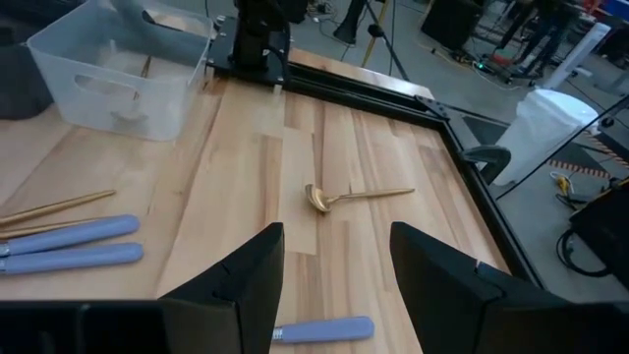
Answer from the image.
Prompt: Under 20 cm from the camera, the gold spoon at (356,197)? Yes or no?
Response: no

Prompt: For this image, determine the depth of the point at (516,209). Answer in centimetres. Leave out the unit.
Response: 205.3

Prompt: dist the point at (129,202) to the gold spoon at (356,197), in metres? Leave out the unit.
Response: 0.247

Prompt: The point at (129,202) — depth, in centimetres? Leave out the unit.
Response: 29.6

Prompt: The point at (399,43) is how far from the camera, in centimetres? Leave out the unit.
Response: 372.4

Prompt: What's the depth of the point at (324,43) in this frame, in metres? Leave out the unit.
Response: 3.069

